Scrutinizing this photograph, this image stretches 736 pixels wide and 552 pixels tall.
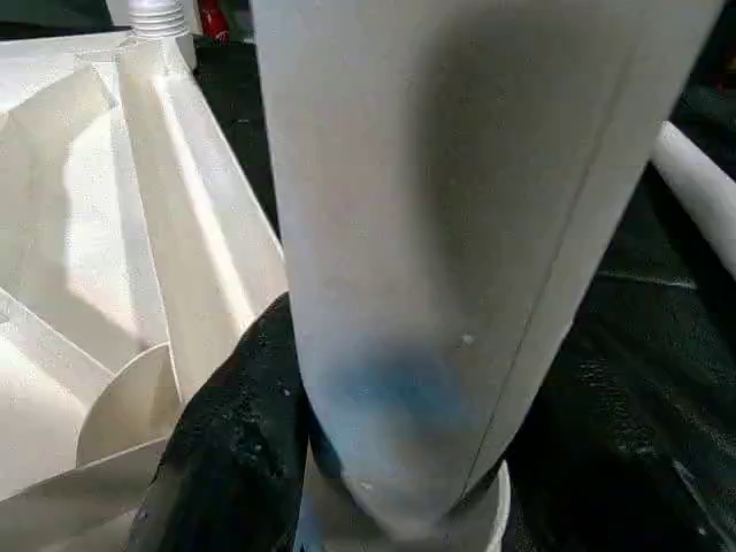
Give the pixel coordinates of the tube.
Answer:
(460,230)

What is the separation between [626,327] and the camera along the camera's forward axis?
23.6 cm

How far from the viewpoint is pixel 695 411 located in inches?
7.88

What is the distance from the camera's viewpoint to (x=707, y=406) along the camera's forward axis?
202 mm

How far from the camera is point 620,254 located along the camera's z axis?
0.920 ft

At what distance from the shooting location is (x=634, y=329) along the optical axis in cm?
23.5

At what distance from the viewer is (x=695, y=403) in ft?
0.667

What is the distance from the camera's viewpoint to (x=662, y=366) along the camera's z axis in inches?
8.59
